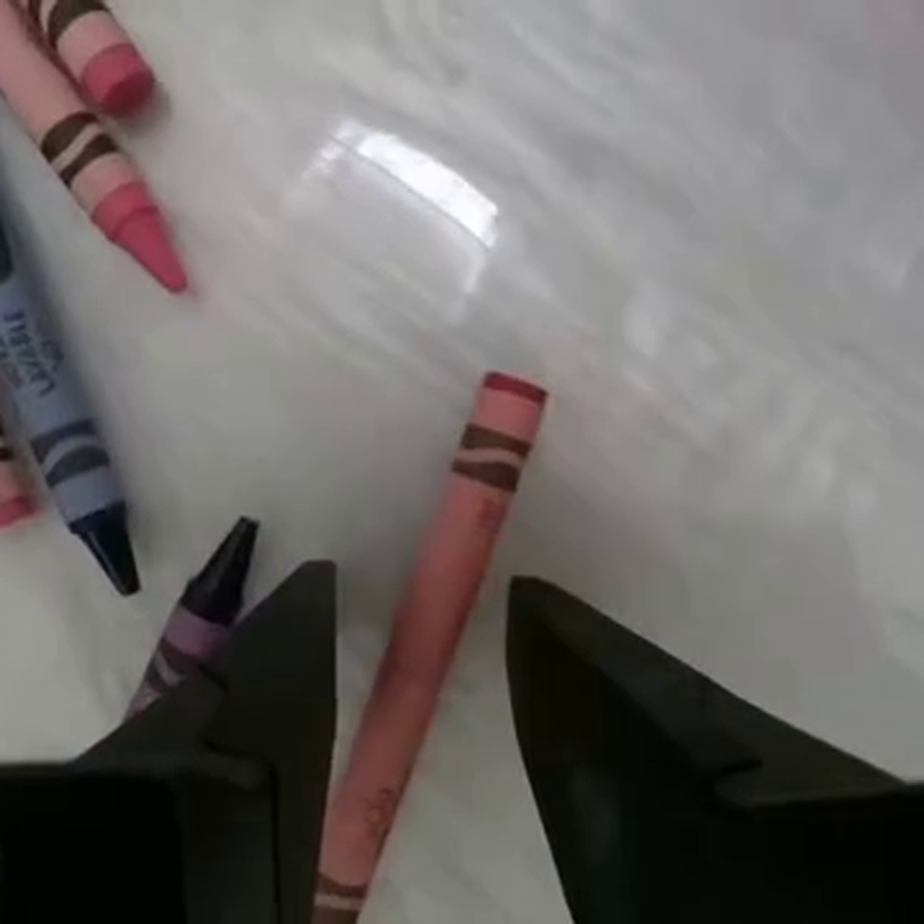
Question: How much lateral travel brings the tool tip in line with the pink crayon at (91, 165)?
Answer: The sideways correction needed to align the end effector with the pink crayon at (91, 165) is 4.0 cm left.

